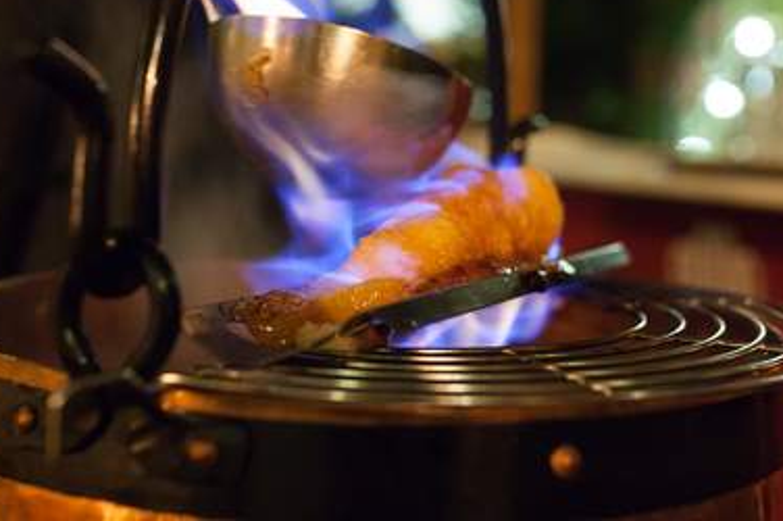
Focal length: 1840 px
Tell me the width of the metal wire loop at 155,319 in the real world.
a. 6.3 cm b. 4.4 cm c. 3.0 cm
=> b. 4.4 cm
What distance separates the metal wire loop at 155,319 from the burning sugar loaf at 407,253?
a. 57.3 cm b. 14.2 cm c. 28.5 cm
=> b. 14.2 cm
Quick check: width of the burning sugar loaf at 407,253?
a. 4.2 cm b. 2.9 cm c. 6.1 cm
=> c. 6.1 cm
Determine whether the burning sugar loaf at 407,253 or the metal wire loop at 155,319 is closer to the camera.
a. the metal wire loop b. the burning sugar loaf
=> a. the metal wire loop
